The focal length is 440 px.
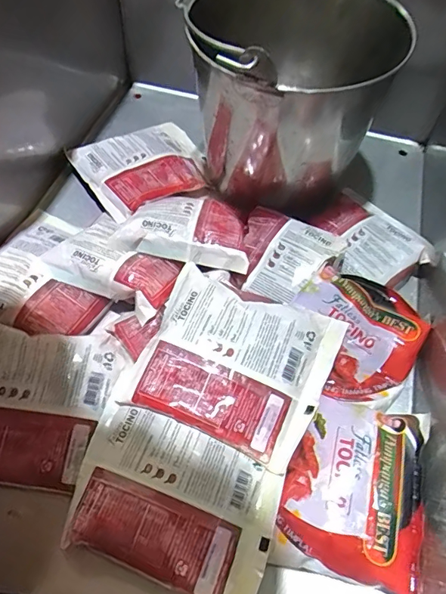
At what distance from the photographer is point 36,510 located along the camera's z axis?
368 millimetres

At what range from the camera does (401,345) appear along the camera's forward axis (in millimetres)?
418

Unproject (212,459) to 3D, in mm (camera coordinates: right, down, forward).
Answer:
(-9, 135, 370)

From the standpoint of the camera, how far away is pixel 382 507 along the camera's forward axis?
13.54 inches

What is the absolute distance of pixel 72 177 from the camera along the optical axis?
1.843 ft

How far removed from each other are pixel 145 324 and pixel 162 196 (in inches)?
6.47

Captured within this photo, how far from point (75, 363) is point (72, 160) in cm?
27.8

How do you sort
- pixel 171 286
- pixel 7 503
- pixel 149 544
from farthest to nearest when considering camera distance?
pixel 171 286
pixel 7 503
pixel 149 544

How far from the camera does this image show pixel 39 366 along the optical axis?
0.397m

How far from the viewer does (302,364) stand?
1.313ft

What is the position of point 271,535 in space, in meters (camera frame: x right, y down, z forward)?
(0.038, 0.188, 0.349)

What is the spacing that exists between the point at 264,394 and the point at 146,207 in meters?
0.252

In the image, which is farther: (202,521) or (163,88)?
(163,88)

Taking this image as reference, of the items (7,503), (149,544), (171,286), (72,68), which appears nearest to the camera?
(149,544)

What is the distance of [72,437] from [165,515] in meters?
0.103

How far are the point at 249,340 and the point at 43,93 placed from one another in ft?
1.606

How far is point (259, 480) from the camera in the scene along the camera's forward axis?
0.369 m

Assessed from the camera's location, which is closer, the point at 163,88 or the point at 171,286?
the point at 171,286

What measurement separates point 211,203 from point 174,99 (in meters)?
0.256

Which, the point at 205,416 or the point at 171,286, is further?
the point at 171,286

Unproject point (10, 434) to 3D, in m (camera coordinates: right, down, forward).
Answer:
(-0.179, 0.117, 0.375)

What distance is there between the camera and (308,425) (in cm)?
38.5

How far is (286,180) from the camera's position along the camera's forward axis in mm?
507
